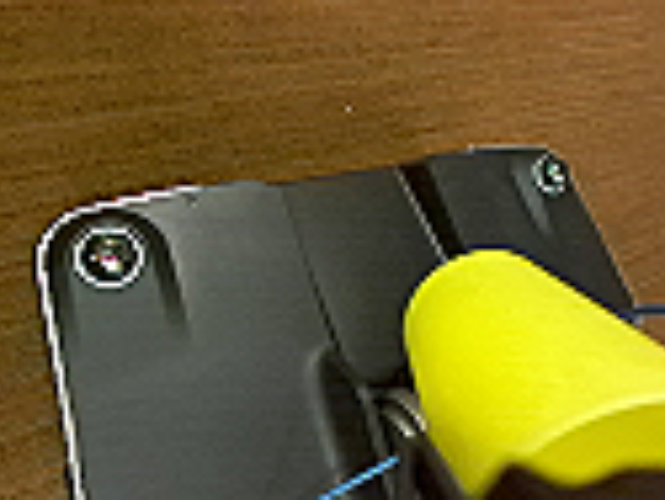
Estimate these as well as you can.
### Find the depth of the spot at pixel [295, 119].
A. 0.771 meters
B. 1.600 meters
A

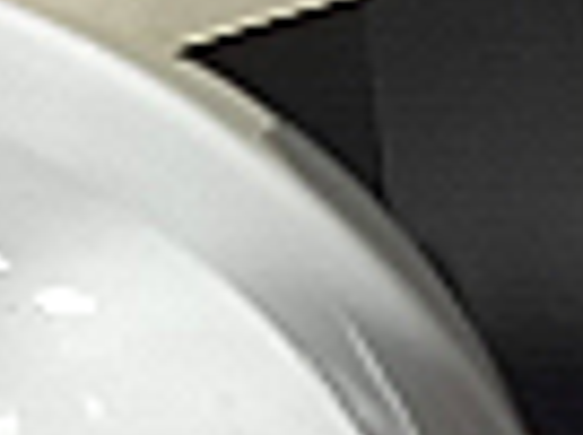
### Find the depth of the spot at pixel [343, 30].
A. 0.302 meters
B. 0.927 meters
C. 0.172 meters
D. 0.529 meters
D

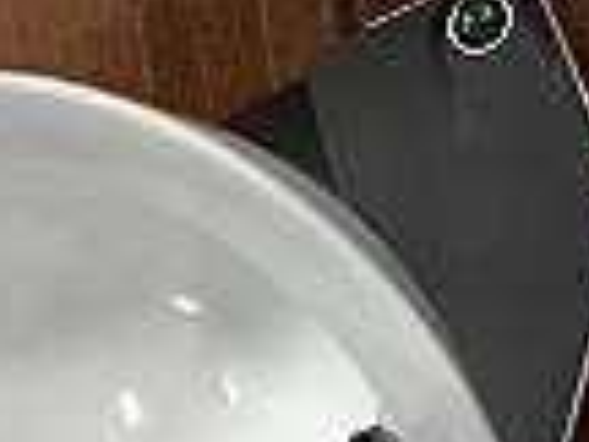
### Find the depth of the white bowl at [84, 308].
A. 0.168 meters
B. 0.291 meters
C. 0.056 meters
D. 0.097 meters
A

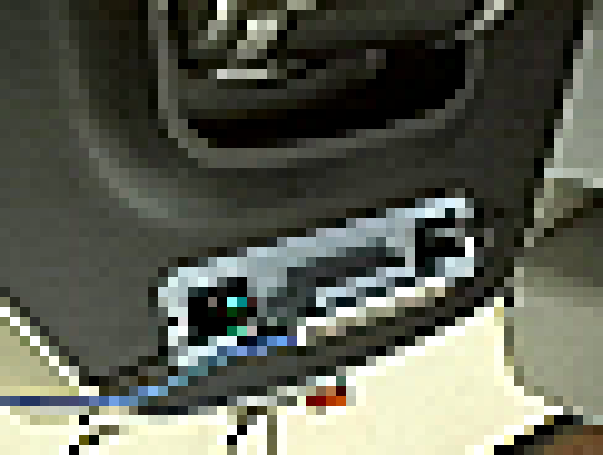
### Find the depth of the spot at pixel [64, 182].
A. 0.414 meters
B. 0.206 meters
A

